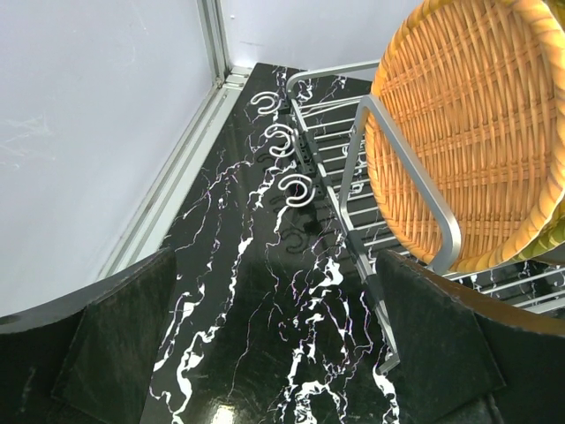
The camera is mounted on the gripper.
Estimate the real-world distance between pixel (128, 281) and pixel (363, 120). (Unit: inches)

9.8

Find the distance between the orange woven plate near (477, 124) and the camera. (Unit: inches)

8.2

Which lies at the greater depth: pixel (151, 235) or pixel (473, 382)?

pixel (151, 235)

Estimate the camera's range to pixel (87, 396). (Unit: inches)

3.1

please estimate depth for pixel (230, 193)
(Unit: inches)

20.5

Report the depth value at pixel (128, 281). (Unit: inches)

4.0

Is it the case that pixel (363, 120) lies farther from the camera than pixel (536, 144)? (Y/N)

Y

